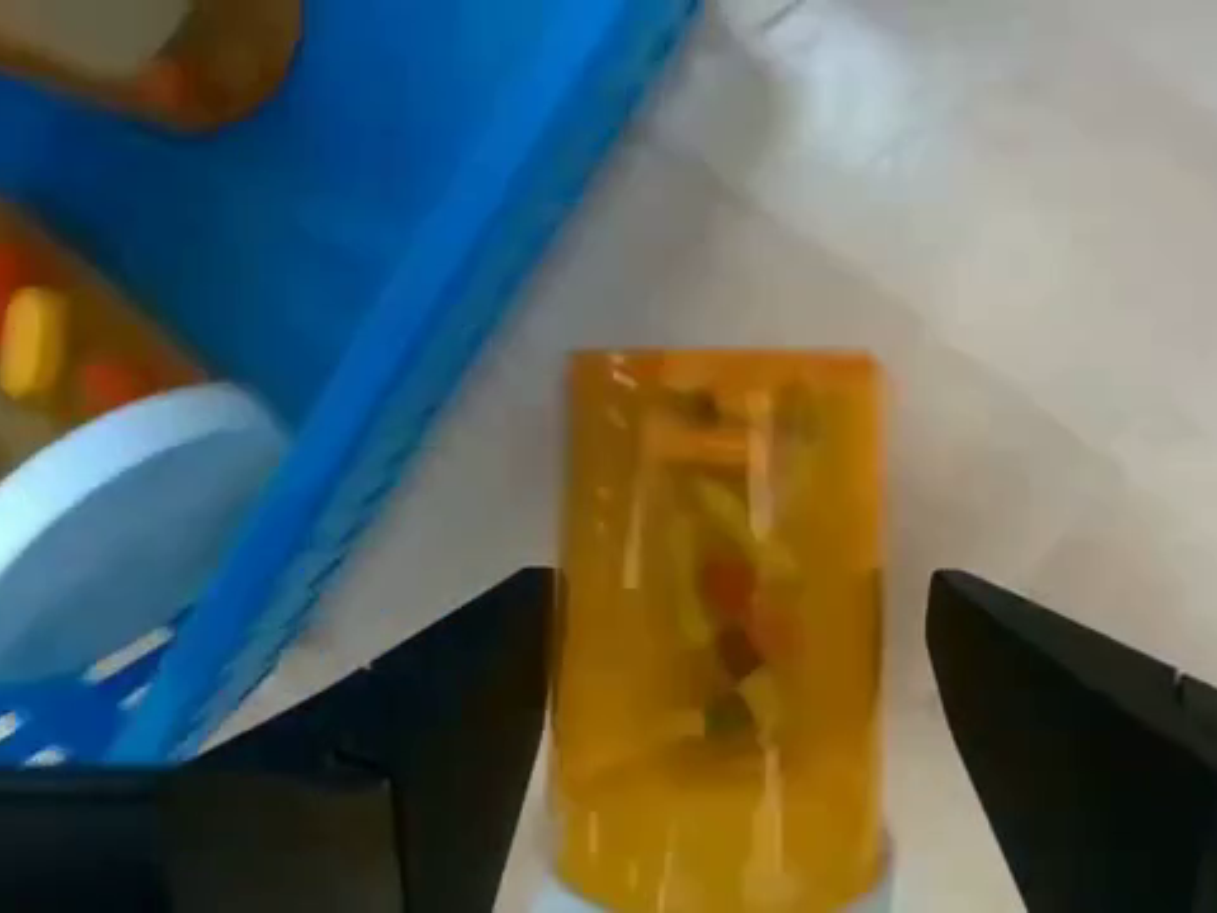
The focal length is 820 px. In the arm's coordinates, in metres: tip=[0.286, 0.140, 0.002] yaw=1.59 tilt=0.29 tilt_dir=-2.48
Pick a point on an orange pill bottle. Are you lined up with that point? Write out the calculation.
Orange pill bottle: pixel (718, 762)
Spot straight below the gripper: (745, 598)
Error right in the image ≈ -0.001 m
Error up in the image ≈ -0.014 m
Image right, in the arm's axes = (cos(yaw), sin(yaw)) = (cos(1.59), sin(1.59)) = (-0.019, 1.000)
Image up, in the arm's axes = (-sin(yaw), cos(yaw)) = (-1.000, -0.019)
Move = error right · image right + error up · image up = -0.001 · (-0.019, 1.000) + (-0.014) · (-1.000, -0.019) = (0.014, -0.001) m
New position = tip + move = (0.286, 0.140) + (0.014, -0.001) = (0.300, 0.139) m
Distance to move = √(0.014² + (-0.001)²) = 0.014 m
Lined up (within 0.02 m)? 0.014 < 0.02, so yes
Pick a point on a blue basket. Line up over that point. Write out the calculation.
Blue basket: pixel (323, 237)
Spot straight below the gripper: (745, 598)
Error right in the image ≈ -0.066 m
Error up in the image ≈ 0.050 m
Image right, in the arm's axes = (cos(yaw), sin(yaw)) = (cos(1.59), sin(1.59)) = (-0.019, 1.000)
Image up, in the arm's axes = (-sin(yaw), cos(yaw)) = (-1.000, -0.019)
Move = error right · image right + error up · image up = -0.066 · (-0.019, 1.000) + 0.050 · (-1.000, -0.019) = (-0.049, -0.067) m
New position = tip + move = (0.286, 0.140) + (-0.049, -0.067) = (0.237, 0.073) m
Distance to move = √((-0.049)² + (-0.067)²) = 0.083 m
Lined up to begin with (within 0.02 m)? 0.083 ≥ 0.02, so no
